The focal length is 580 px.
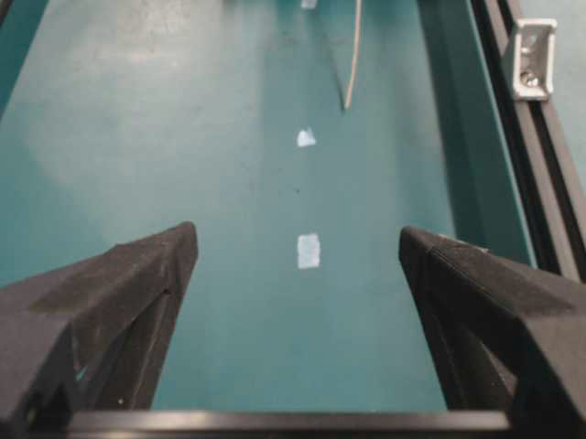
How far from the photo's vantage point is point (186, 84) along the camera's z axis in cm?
34.6

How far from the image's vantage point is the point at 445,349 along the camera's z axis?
13.4cm

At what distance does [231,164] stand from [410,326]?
0.412 ft

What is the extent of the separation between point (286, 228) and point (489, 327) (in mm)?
182

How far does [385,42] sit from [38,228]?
231 mm

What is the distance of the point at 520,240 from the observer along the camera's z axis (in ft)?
0.92

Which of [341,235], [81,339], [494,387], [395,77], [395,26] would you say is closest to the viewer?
[81,339]

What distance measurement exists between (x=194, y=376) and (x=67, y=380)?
16.1 cm

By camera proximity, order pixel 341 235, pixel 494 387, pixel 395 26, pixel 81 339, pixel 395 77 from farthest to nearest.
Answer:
1. pixel 395 26
2. pixel 395 77
3. pixel 341 235
4. pixel 494 387
5. pixel 81 339

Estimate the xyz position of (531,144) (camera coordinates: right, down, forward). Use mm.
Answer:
(115, -33, 269)

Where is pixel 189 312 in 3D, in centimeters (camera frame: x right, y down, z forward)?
(-4.2, 4.3, 26.1)

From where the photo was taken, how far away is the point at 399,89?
34.1cm

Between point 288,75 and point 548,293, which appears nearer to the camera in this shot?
point 548,293

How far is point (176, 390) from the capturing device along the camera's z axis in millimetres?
240

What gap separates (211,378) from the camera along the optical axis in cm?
24.3

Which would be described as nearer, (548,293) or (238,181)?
(548,293)

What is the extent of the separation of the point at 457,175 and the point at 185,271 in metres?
0.19

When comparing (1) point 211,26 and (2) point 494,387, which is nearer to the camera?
(2) point 494,387

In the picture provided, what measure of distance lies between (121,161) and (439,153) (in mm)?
171

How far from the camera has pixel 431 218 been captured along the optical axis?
0.29 m

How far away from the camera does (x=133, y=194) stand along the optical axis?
30.0cm

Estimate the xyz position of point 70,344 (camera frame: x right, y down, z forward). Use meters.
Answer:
(-0.033, 0.020, 0.089)

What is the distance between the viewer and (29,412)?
8.3 centimetres
